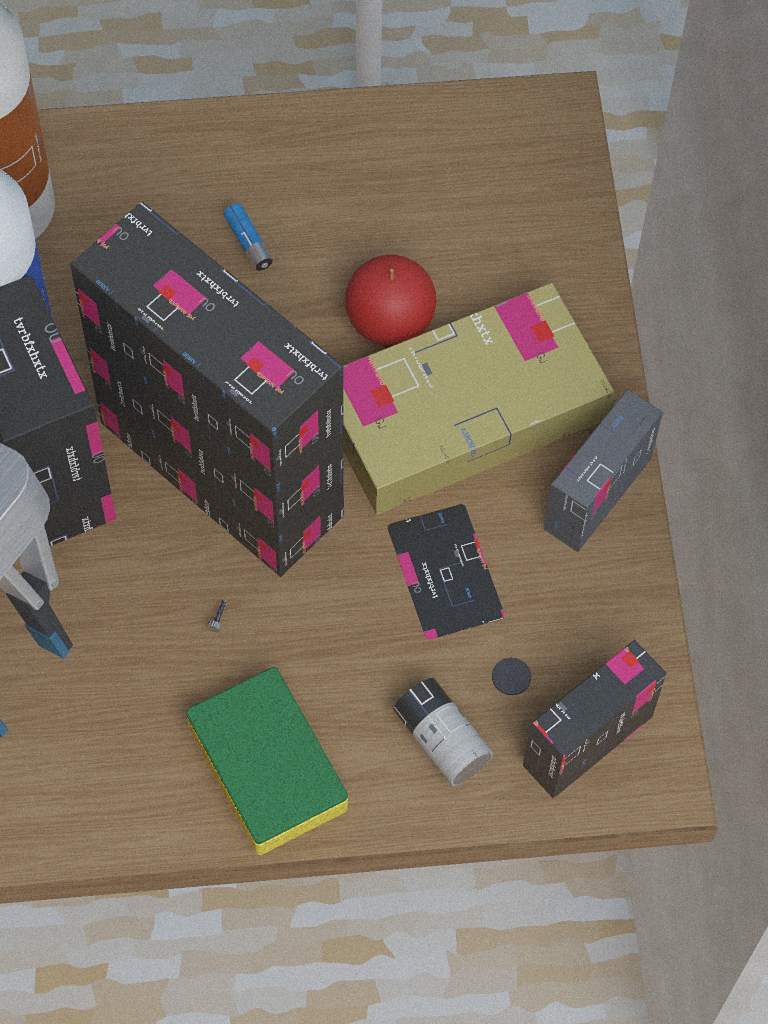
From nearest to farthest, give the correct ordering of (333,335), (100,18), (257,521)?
(257,521) → (333,335) → (100,18)

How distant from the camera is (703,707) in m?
1.872

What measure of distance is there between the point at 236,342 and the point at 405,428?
196 mm

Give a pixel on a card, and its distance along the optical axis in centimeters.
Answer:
[445, 571], 157.9 centimeters

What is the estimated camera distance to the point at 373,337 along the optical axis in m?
1.624

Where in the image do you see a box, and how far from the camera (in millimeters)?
(469, 397), 1591 millimeters

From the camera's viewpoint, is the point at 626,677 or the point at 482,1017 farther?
the point at 482,1017

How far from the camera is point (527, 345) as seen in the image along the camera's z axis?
63.32 inches

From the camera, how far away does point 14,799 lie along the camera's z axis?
1.509 m

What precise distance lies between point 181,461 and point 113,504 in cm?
5.6

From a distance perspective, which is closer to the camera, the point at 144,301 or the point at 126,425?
the point at 144,301

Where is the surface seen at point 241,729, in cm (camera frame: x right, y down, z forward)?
(-8.8, 13.5, 150.1)

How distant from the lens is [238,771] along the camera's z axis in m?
1.489

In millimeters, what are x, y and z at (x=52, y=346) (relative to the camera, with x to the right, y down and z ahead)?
(-201, -100, 1466)

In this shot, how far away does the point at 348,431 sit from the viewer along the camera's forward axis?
157.9cm

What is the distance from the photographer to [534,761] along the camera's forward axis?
4.909 feet

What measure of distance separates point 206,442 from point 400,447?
0.146m

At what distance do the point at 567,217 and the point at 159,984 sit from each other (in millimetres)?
952

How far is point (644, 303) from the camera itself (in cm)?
199.7
